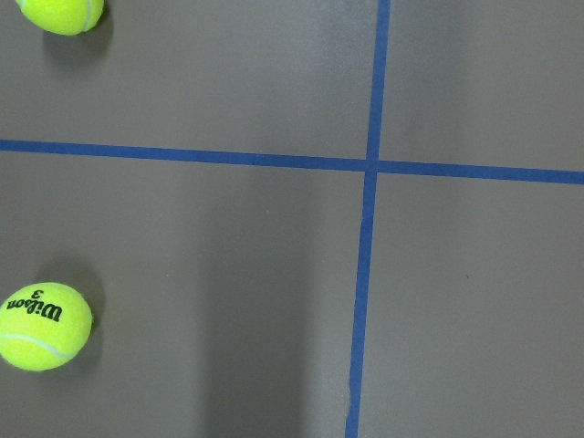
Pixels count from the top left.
How far is pixel [359, 119] from me, looking through this camera?
A. 574mm
B. 352mm
B
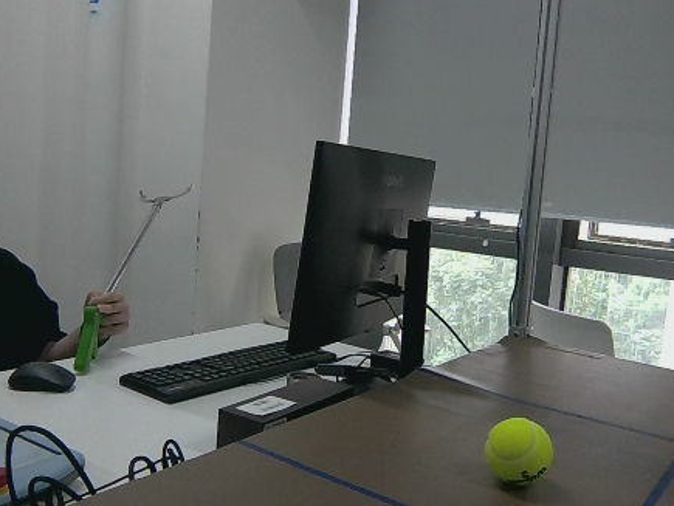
How far is pixel [180, 44] from me, looking through this camera?
A. 6797mm
B. 2425mm
C. 4060mm
D. 1448mm
B
